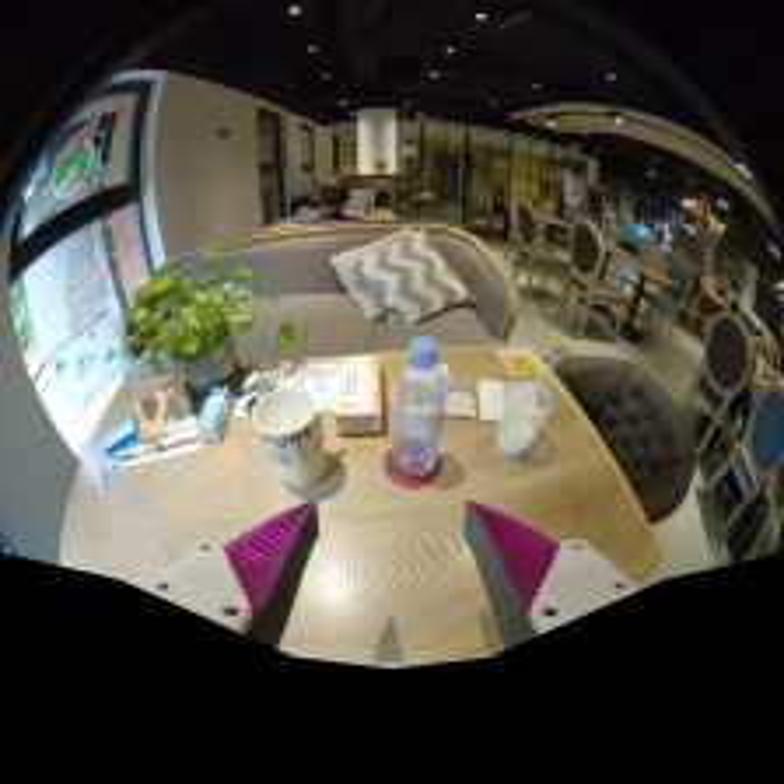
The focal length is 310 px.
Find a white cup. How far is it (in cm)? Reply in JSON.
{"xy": [299, 449], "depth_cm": 37.3}
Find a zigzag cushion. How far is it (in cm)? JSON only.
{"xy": [411, 278], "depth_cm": 123.1}
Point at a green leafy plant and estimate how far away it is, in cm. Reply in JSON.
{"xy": [176, 316], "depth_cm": 46.2}
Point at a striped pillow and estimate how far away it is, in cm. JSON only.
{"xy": [344, 264], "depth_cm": 133.0}
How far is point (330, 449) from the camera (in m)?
0.49
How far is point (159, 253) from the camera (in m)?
1.29
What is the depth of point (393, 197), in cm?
411.5
